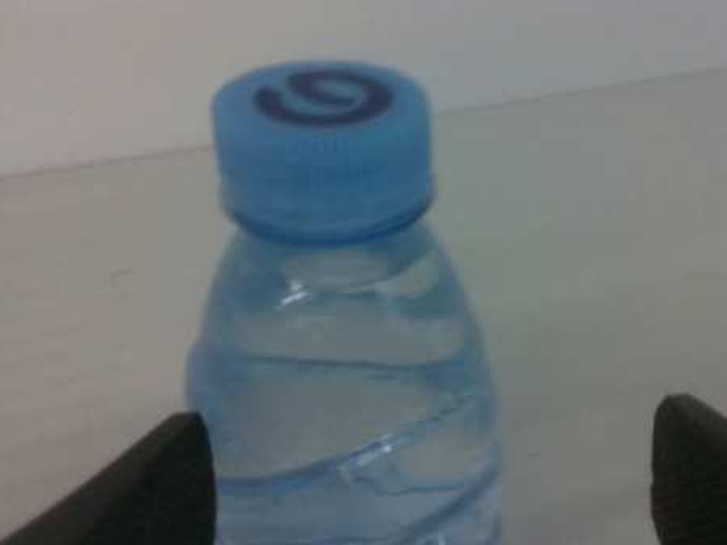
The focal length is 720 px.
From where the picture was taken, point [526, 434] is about 0.262 m away.
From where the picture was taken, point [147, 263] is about 0.367 m away.
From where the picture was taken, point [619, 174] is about 0.435 m away.
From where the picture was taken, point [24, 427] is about 0.277 m away.
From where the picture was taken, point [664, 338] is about 0.305 m away.
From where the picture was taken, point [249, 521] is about 0.239 m away.
